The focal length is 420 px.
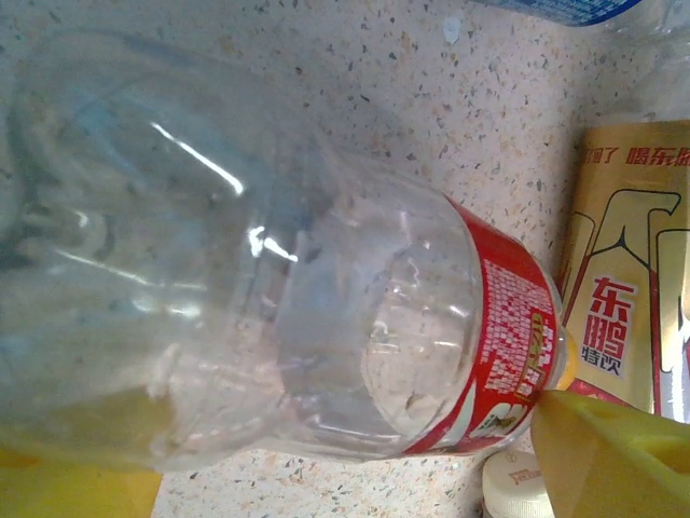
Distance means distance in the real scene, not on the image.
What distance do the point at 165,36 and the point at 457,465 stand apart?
0.193 meters

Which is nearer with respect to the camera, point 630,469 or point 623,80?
point 630,469

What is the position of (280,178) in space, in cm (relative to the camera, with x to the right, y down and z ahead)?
(-1.6, -2.0, 10.3)

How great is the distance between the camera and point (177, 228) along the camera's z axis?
97 millimetres

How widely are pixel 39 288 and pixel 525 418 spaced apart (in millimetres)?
110

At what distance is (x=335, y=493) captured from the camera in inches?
6.00

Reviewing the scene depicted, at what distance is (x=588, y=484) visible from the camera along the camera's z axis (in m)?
0.073

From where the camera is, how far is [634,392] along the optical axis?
151 millimetres

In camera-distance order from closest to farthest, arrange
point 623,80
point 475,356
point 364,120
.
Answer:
point 475,356 < point 364,120 < point 623,80

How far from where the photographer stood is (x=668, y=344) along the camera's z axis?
0.143m

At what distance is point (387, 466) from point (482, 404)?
3.70 inches

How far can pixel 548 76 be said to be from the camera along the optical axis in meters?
0.155

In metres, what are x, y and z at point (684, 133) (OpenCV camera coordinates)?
(0.106, -0.039, 0.130)

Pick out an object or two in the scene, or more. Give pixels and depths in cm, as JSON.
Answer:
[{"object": "red-gold bottle", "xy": [620, 313], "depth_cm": 15.3}, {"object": "red label", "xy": [515, 324], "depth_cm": 8.8}, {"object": "white cap", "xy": [512, 486], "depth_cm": 17.7}]

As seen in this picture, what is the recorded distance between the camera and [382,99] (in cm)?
12.2

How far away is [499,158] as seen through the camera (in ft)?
0.500

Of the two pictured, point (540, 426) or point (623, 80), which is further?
point (623, 80)

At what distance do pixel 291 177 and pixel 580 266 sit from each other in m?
0.126
